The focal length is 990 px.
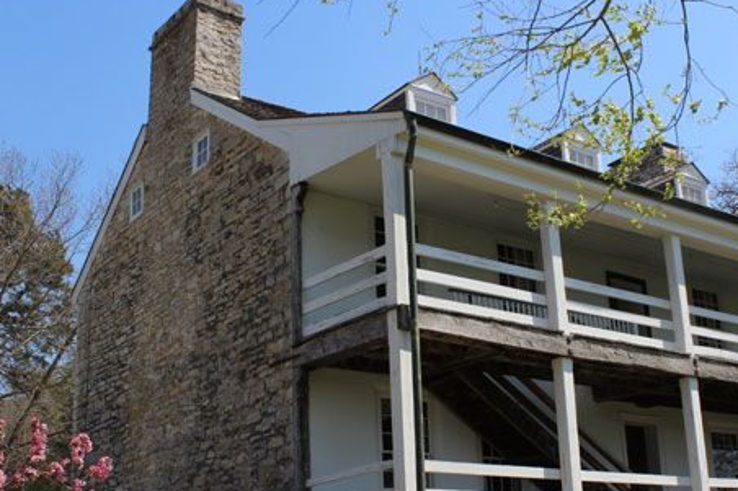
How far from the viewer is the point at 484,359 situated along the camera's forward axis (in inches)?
518

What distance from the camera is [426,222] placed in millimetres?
15414

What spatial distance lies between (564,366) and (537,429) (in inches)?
65.1

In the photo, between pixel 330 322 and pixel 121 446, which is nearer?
pixel 330 322

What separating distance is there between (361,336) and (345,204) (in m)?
3.08

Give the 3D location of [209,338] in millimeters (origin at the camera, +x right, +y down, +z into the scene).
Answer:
(-2487, 1469, 15695)

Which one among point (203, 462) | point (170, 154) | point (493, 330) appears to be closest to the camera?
point (493, 330)

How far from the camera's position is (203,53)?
18.5 m

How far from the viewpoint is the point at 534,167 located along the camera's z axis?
13.2 m

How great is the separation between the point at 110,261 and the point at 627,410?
33.8ft

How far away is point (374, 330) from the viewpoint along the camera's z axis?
39.3 feet

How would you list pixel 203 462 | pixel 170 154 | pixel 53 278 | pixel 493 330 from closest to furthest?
1. pixel 493 330
2. pixel 203 462
3. pixel 170 154
4. pixel 53 278

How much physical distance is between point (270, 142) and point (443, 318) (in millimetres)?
4587

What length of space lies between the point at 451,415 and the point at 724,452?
23.5 ft

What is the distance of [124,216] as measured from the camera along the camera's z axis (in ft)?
64.5

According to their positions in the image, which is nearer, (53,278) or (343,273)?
(343,273)

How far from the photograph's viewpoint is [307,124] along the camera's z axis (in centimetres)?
1395

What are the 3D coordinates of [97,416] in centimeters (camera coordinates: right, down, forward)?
(-509, 323, 1887)

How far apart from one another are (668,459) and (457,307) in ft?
24.5

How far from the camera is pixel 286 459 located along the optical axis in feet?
43.2

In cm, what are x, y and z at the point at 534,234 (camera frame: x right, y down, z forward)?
(281, -20, 1658)

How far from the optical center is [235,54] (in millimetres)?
18895

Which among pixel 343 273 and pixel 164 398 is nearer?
pixel 343 273
